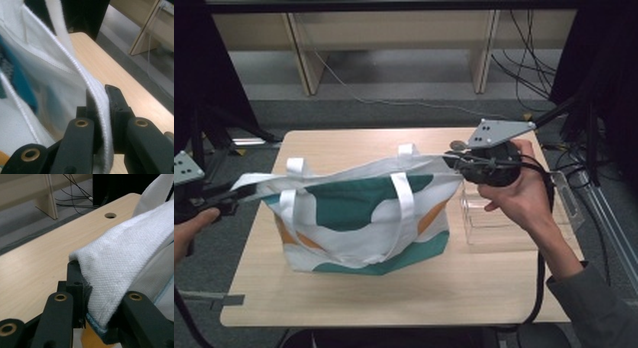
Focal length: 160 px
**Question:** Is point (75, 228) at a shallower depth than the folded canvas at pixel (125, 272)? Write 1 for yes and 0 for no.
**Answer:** 0

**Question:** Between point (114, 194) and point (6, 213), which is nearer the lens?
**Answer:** point (114, 194)

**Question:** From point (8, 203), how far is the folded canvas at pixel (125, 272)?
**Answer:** around 163.5 centimeters

